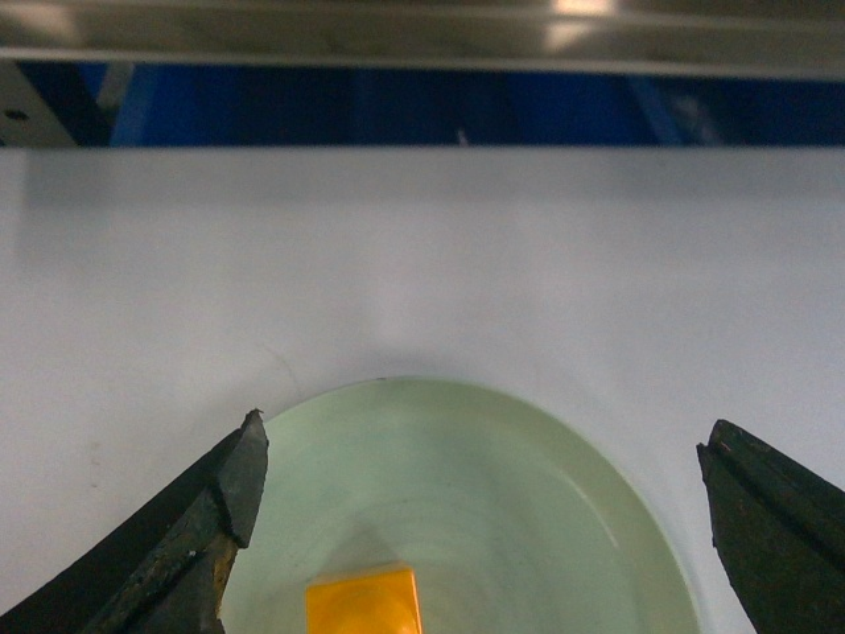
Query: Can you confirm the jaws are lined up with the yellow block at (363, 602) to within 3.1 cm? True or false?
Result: false
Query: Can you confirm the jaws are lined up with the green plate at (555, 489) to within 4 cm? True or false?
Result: false
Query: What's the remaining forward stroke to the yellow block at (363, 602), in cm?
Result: 0.5
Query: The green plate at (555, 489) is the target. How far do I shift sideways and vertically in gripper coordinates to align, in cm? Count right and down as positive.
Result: (3.6, 8.0)
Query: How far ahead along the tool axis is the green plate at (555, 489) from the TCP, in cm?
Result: 6.3
